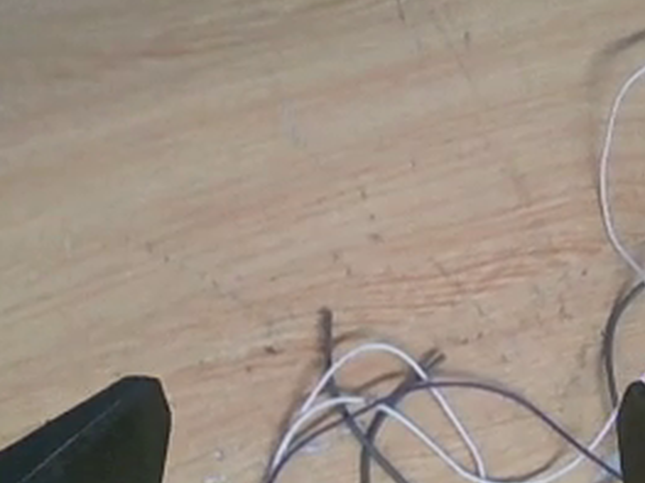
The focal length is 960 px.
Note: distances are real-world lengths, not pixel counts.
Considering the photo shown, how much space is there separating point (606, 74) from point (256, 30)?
0.150 metres

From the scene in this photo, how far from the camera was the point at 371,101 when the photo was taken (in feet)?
1.253

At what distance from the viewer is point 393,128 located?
38.2cm

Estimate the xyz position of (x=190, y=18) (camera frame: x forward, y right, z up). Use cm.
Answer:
(37.3, -5.0, 8.4)

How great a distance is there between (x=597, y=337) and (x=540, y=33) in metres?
0.130

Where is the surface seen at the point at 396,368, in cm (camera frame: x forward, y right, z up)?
(36.1, 2.8, -4.8)

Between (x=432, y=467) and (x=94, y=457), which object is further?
(x=432, y=467)

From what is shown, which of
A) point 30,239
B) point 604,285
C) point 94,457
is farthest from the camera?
point 604,285

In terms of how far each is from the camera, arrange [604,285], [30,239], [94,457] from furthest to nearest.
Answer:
[604,285] > [30,239] > [94,457]

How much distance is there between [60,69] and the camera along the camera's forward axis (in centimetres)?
35.9

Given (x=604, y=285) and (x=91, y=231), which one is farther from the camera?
(x=604, y=285)

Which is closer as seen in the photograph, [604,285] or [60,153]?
[60,153]

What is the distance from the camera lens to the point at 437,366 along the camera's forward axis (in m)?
0.365

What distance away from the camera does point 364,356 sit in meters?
0.360

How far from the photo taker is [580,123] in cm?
40.0

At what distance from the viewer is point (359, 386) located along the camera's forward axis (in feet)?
1.172

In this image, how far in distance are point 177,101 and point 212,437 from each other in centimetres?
12.5

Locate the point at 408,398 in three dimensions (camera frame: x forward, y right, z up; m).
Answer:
(0.360, 0.033, -0.059)

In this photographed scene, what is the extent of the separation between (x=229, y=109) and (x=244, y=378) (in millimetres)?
102

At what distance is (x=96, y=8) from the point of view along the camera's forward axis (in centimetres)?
36.7

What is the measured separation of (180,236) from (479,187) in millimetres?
120

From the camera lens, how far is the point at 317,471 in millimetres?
347

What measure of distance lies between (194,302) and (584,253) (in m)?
0.158
